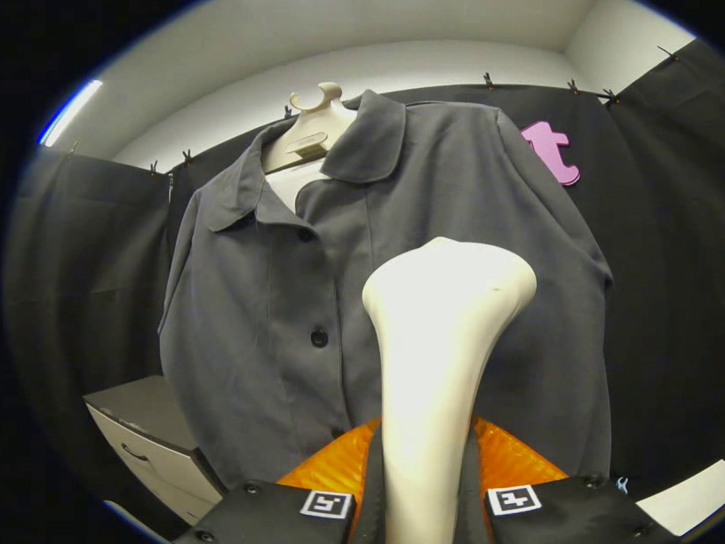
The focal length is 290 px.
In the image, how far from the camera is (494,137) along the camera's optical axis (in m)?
0.217

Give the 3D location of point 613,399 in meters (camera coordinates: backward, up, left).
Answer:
(-0.570, -0.455, -0.771)

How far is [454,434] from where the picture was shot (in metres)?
0.093

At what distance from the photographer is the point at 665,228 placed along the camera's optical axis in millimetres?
559

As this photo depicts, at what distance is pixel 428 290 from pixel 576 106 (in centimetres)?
126.6

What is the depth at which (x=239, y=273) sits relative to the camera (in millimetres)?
273

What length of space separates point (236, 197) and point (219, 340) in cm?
16.9

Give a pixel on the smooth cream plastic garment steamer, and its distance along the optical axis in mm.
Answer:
[440,367], 109 mm

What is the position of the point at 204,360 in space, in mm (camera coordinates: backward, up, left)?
(-273, -102, 179)

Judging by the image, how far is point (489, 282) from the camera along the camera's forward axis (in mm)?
125

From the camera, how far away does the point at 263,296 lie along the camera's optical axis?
25.8 cm

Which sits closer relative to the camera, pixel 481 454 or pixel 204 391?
pixel 481 454

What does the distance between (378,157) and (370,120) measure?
0.052m

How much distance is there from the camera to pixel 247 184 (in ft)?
0.915

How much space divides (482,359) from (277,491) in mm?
103

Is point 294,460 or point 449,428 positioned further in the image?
point 294,460

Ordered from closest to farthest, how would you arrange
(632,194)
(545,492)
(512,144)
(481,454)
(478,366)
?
(545,492), (481,454), (478,366), (512,144), (632,194)

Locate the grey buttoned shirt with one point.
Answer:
[274, 322]

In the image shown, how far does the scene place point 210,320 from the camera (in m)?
0.278
